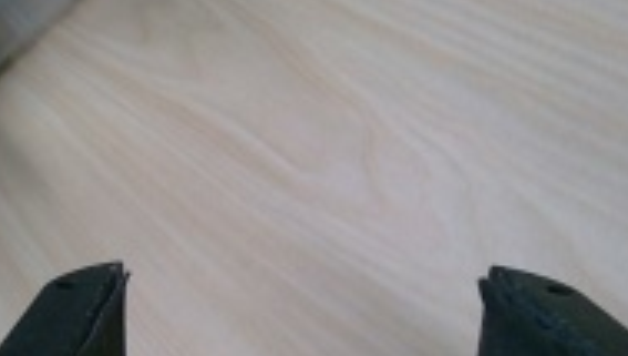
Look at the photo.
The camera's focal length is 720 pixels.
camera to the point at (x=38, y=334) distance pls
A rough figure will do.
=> 78 millimeters
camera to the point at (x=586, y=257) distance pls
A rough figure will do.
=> 189 millimeters
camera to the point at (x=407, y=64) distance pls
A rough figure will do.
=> 249 millimeters
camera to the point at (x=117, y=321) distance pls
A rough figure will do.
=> 92 millimeters
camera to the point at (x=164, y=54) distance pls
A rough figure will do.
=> 298 millimeters
